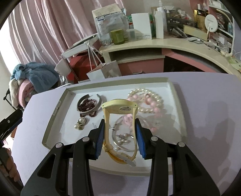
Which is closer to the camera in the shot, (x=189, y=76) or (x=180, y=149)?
(x=180, y=149)

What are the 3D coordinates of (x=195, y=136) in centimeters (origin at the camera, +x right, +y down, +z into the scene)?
(13.8, 7.0, 11.8)

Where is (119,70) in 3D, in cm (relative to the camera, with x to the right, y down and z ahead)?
(-0.8, -17.2, 57.1)

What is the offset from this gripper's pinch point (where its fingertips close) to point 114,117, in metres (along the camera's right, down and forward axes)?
(-0.013, 0.003, 0.058)

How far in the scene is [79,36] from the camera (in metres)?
0.69

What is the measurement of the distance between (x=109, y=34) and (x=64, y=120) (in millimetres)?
524

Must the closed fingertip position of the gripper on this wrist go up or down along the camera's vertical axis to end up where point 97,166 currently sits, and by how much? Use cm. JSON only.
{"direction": "down", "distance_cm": 8.4}

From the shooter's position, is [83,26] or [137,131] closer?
[137,131]

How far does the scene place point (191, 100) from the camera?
164mm

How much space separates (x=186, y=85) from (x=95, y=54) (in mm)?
486

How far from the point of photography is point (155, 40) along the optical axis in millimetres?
463

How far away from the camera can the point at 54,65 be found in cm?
89.1

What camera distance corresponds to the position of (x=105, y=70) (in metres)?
0.52

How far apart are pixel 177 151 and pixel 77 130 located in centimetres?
19.6

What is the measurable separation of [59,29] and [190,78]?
1.05m

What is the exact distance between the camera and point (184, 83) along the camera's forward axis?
0.653 feet

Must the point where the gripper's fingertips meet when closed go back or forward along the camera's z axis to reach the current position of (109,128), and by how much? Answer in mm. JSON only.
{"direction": "forward", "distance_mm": 44}

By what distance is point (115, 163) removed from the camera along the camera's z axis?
128 mm

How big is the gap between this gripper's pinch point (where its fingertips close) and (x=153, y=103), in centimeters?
8.0

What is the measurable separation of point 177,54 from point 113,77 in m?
0.43

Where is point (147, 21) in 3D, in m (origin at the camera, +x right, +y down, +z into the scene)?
(0.162, -0.455, 0.395)

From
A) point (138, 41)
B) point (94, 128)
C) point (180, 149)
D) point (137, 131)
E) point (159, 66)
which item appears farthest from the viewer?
point (159, 66)

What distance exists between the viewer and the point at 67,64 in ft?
1.67

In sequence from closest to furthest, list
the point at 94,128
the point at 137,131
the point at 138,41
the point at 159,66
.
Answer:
the point at 137,131, the point at 94,128, the point at 138,41, the point at 159,66

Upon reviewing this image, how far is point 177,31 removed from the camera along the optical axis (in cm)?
46.1

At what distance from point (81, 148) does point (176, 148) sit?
0.08 m

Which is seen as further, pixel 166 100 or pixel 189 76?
pixel 189 76
